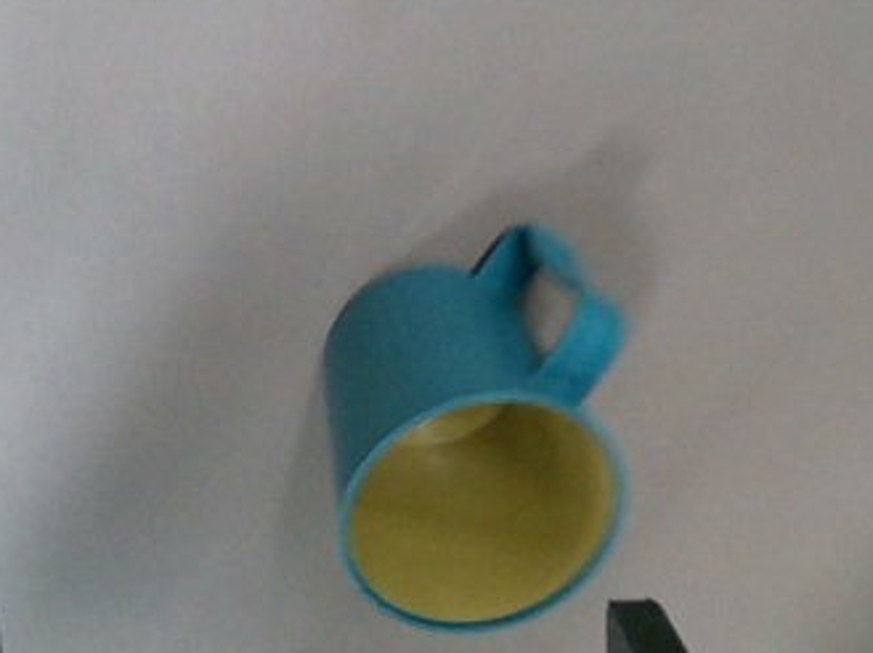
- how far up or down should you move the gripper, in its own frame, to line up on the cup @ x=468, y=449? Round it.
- It's 3 cm down.
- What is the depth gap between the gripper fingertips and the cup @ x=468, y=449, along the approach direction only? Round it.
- 18 cm from the fingertips.
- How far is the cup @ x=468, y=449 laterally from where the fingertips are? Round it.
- Maybe 4 cm to the right.
